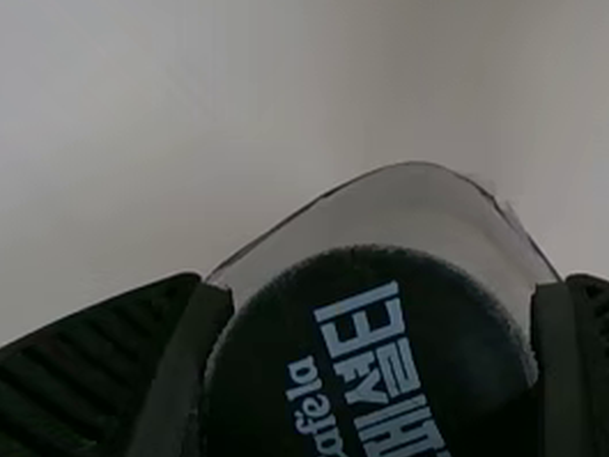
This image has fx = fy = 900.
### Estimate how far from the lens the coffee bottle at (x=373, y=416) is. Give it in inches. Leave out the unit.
4.1

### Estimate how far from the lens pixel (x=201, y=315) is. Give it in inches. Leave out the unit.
4.6

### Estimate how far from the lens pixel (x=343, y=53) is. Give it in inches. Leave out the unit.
13.0

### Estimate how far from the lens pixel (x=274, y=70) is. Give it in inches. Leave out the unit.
13.0

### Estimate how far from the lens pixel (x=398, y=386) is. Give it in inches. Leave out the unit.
4.1

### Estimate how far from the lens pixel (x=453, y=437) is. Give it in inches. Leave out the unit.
4.1

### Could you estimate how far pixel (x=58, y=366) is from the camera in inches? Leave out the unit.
4.2

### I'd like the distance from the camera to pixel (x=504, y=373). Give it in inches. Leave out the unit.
4.0

